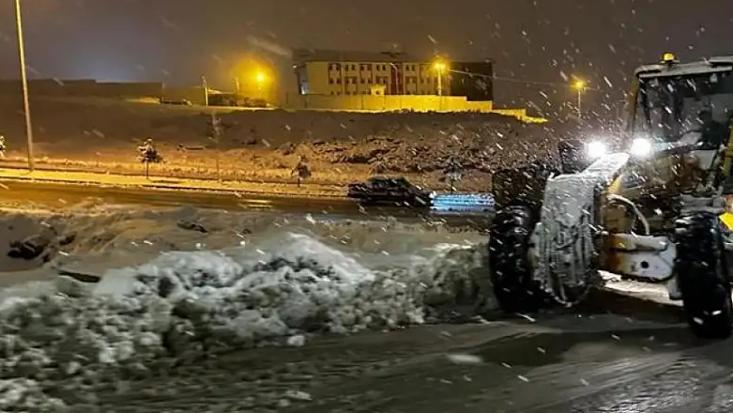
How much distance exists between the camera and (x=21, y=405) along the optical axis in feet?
20.6

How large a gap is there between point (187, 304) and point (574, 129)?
56713 millimetres

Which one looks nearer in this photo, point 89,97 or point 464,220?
point 464,220

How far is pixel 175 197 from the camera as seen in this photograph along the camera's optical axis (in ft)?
83.5

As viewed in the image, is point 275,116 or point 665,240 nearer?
point 665,240

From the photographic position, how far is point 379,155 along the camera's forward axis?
4266 cm

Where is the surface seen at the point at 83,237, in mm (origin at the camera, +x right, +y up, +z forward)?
(-5047, -541, 15576)

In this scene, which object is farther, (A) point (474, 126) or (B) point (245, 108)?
(B) point (245, 108)

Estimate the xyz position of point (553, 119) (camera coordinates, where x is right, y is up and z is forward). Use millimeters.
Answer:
(16463, 7654, 74178)

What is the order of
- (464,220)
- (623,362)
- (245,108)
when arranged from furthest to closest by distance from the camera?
(245,108)
(464,220)
(623,362)

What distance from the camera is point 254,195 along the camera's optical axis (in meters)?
27.1

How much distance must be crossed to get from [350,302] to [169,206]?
13.3m

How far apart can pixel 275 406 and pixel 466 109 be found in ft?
228

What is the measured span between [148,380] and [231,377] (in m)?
0.66

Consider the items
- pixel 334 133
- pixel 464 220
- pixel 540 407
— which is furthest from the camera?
pixel 334 133

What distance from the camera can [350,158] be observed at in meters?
42.4

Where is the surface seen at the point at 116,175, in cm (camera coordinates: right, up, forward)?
(-947, 117, 3305)

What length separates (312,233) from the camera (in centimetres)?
1395

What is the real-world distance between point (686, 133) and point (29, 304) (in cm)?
799

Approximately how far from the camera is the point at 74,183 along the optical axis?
2899cm

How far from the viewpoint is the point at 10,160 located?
125 feet

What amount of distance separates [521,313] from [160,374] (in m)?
4.14

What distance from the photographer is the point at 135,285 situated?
28.3ft
